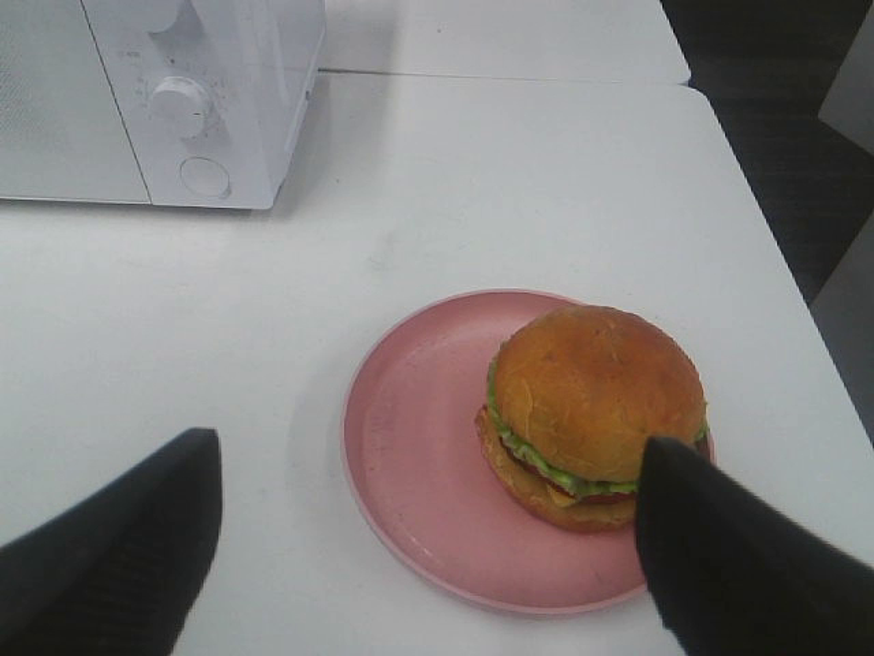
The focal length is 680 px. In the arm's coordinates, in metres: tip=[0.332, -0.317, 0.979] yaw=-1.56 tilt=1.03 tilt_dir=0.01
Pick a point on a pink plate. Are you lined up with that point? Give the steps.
Pink plate: at (411, 453)
Spot straight below the gripper: below the picture
Gap right in the picture ≈ -0.008 m
Gap up in the picture ≈ 0.123 m
Picture right, in the arm's axes = (cos(yaw), sin(yaw)) = (cos(-1.56), sin(-1.56)) = (0.011, -1.000)
Picture up, in the arm's axes = (-sin(yaw), cos(yaw)) = (1.000, 0.011)
Move = gap right × picture right + gap up × picture up = -0.008 × (0.011, -1.000) + 0.123 × (1.000, 0.011) = (0.123, 0.009) m
Target = tip + move = (0.332, -0.317) + (0.123, 0.009) = (0.455, -0.308) m
Distance to move = √(0.123² + 0.009²) = 0.123 m
Lined up (within 0.02 m)? 0.123 ≥ 0.02, so no
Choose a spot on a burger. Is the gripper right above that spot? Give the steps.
Burger: at (597, 412)
Spot straight below the gripper: below the picture
Gap right in the picture ≈ 0.077 m
Gap up in the picture ≈ 0.101 m
Picture right, in the arm's axes = (cos(yaw), sin(yaw)) = (cos(-1.56), sin(-1.56)) = (0.011, -1.000)
Picture up, in the arm's axes = (-sin(yaw), cos(yaw)) = (1.000, 0.011)
Move = gap right × picture right + gap up × picture up = 0.077 × (0.011, -1.000) + 0.101 × (1.000, 0.011) = (0.102, -0.076) m
Target = tip + move = (0.332, -0.317) + (0.102, -0.076) = (0.434, -0.393) m
Distance to move = √(0.102² + (-0.076)²) = 0.127 m
Lined up (within 0.02 m)? 0.127 ≥ 0.02, so no
